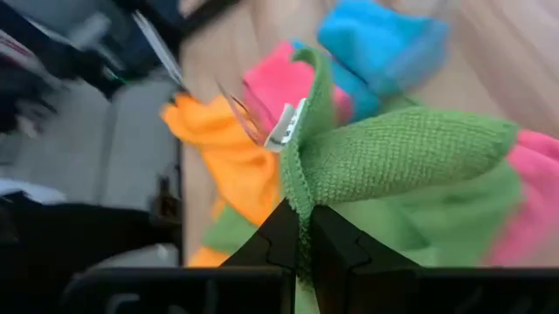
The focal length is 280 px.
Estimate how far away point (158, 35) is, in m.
0.62
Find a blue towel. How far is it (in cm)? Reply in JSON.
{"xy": [387, 44], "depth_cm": 31.9}
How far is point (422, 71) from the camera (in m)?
0.33
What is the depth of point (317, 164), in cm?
11.1
